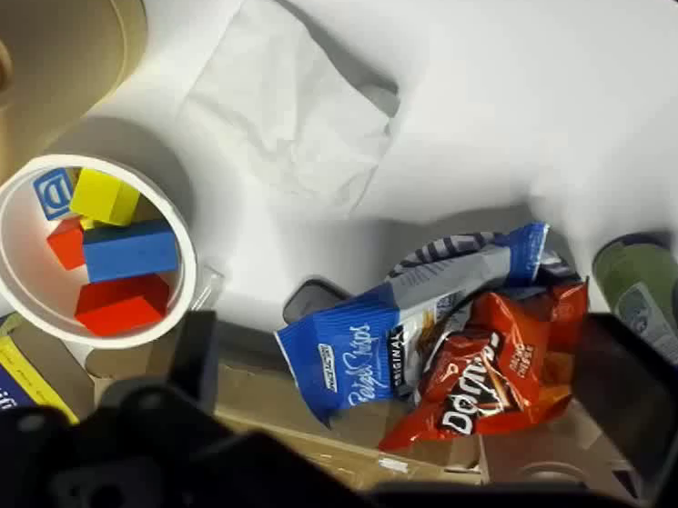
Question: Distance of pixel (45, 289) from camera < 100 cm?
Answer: Yes

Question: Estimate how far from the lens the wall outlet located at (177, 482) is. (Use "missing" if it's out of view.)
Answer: missing

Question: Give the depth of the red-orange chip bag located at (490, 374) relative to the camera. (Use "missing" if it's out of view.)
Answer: Roughly 42.8 cm

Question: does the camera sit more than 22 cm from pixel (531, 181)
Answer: Yes

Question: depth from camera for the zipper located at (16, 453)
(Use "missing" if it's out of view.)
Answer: missing

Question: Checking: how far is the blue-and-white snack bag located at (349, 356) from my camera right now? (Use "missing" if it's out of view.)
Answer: Roughly 43.0 cm

